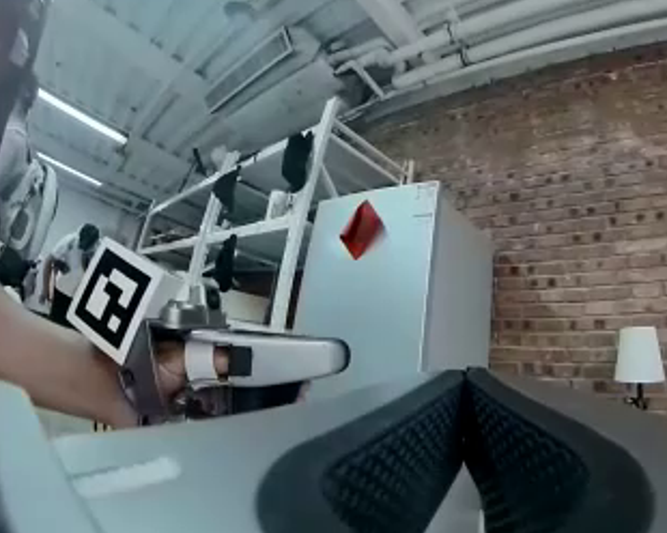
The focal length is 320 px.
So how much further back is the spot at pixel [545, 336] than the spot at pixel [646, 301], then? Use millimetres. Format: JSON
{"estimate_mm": 283}
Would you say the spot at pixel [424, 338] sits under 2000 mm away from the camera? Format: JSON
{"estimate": true}
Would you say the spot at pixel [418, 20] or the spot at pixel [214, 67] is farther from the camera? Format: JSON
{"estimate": "spot at pixel [214, 67]"}
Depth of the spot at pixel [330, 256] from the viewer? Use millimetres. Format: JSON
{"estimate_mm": 1160}
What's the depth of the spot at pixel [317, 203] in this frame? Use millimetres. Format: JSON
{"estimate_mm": 1591}
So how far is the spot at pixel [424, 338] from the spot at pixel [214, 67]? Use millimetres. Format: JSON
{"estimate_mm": 3037}
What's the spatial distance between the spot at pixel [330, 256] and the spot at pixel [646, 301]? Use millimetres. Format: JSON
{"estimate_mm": 1170}
